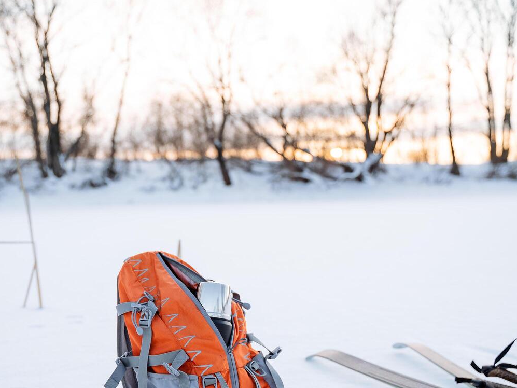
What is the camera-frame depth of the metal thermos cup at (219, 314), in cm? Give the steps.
Edge pixels: (226, 284), (227, 345)
Real size parallel to the image plane ≈ 16.7 cm
Apparent size = √((227 − 226)² + (345 − 284)²) = 61 px
Focal length ≈ 480 px
Distance from the camera = focal length × real size ÷ apparent size = 480 × 16.7 ÷ 61 = 131.4 cm
